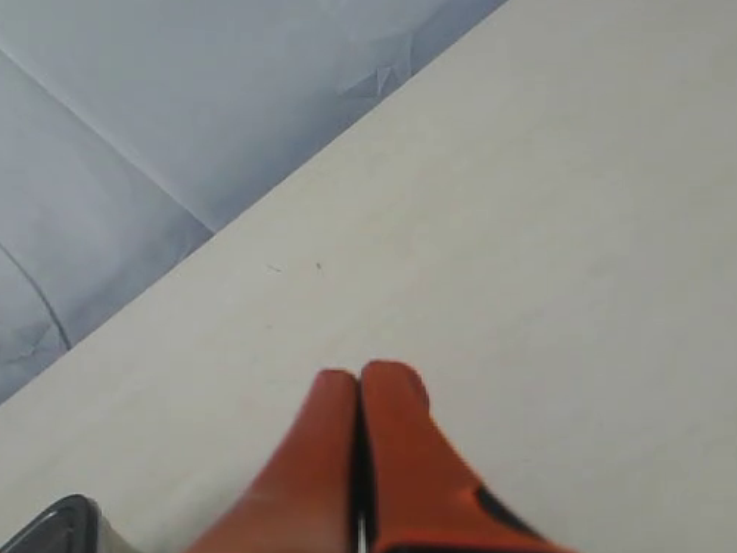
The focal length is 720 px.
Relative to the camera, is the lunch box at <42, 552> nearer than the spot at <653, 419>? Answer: No.
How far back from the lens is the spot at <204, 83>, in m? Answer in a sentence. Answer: The range from the camera to the spot at <204, 83> is 0.701 m.
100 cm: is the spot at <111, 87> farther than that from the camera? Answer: No.
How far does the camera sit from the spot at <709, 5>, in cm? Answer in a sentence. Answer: The estimated depth of the spot at <709, 5> from the camera is 46.5 cm.
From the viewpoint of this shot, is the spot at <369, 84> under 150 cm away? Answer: Yes.
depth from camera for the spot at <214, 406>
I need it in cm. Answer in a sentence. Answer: From the viewpoint of this photo, the spot at <214, 406> is 48.6 cm away.
